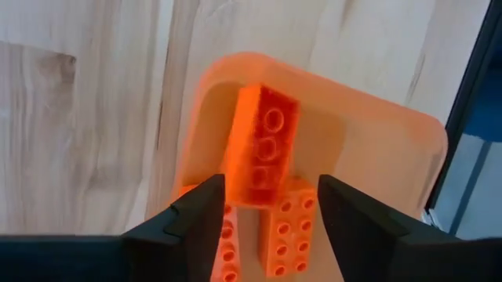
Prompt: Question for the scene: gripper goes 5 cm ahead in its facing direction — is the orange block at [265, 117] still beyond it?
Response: No.

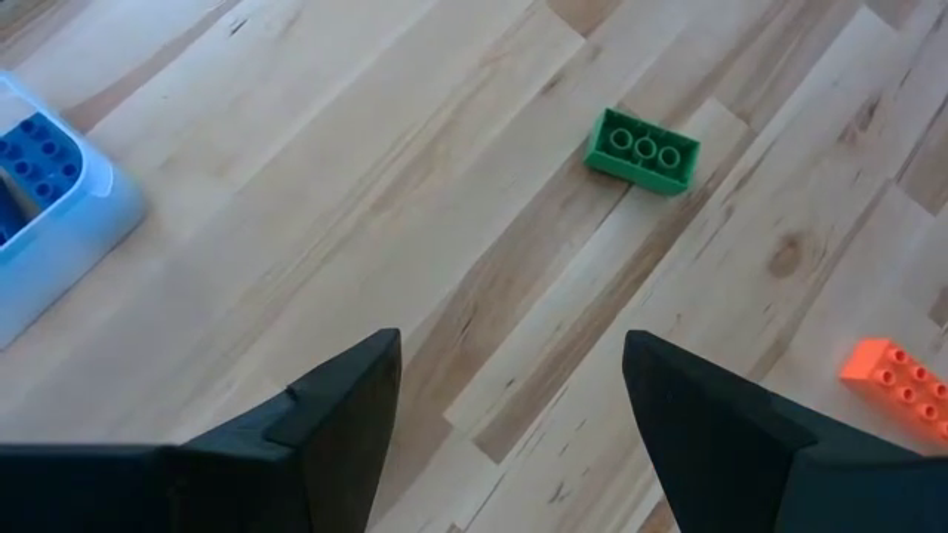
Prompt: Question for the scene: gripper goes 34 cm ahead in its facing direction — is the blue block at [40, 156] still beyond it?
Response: No.

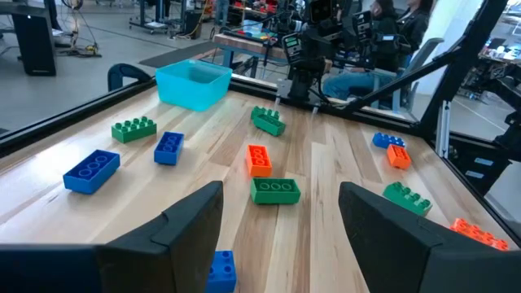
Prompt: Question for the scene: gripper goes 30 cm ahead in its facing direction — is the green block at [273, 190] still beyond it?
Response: No.

